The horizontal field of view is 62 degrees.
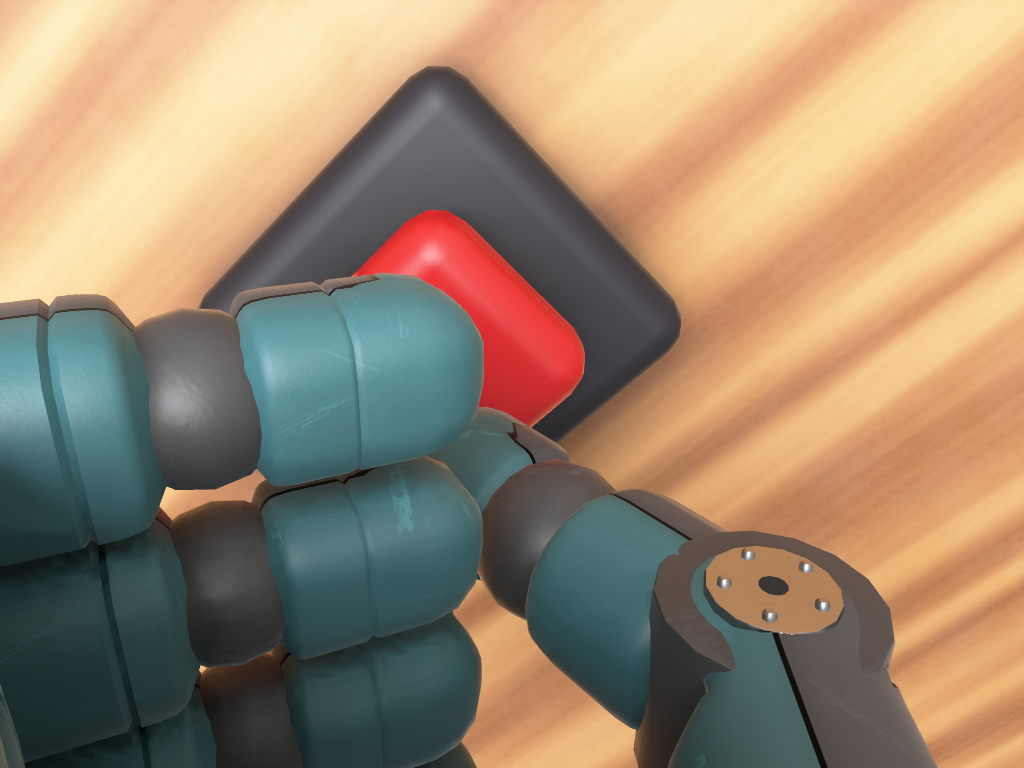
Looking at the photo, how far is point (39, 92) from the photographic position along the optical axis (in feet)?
0.714

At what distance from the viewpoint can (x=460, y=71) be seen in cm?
21.9

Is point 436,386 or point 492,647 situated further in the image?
point 492,647

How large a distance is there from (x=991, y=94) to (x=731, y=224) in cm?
7.3

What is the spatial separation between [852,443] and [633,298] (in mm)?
99

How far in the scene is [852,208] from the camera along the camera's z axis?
23.9cm

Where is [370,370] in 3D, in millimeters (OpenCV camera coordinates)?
(-17, -2, 103)

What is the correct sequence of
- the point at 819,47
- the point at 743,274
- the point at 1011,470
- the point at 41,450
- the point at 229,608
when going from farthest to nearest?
1. the point at 1011,470
2. the point at 743,274
3. the point at 819,47
4. the point at 229,608
5. the point at 41,450

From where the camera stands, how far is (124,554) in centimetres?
10.4

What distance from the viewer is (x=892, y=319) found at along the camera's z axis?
25.4 cm

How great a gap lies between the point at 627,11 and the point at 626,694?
0.165m

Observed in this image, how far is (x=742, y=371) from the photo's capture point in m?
0.260

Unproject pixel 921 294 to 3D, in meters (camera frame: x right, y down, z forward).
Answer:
(0.120, -0.026, 0.251)

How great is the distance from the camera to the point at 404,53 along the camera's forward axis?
217 millimetres

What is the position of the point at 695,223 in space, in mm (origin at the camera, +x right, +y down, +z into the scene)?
(51, -45, 239)

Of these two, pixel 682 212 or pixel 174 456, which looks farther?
pixel 682 212

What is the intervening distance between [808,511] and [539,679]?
114 mm

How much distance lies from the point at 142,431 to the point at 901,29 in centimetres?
20.9

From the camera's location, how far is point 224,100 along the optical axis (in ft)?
0.722

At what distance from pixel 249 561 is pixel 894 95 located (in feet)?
0.662

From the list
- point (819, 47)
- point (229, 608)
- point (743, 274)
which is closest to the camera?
point (229, 608)

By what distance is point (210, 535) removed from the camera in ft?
0.366
